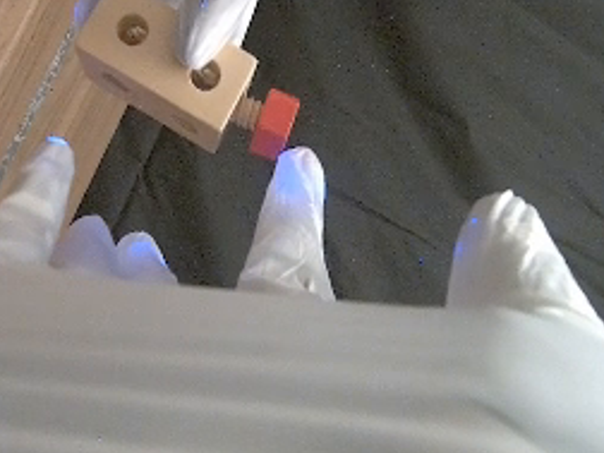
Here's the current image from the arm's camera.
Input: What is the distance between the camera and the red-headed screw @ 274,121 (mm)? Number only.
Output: 201
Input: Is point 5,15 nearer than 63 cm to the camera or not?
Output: Yes
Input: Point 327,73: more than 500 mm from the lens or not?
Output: Yes
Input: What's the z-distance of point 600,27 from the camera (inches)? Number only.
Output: 35.3
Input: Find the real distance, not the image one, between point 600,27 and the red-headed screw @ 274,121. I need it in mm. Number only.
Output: 875
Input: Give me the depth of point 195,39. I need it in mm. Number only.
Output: 183
